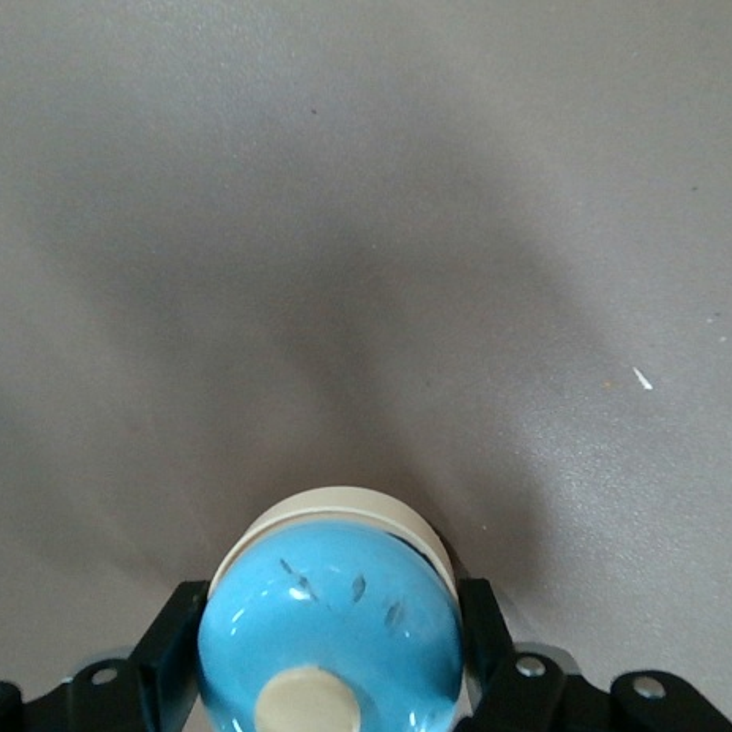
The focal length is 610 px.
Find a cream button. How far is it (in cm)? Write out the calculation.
Pixel: (309, 710)
Edges: (255, 713), (359, 713)
Span in pixels = 359 - 255 = 104 px
Physical span ~ 1.9 cm
Depth = focal length * physical span / span in pixels = 610 * 1.9 / 104 = 11.1 cm
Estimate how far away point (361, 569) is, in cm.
12.1
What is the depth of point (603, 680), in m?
0.16
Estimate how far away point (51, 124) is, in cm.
15.6
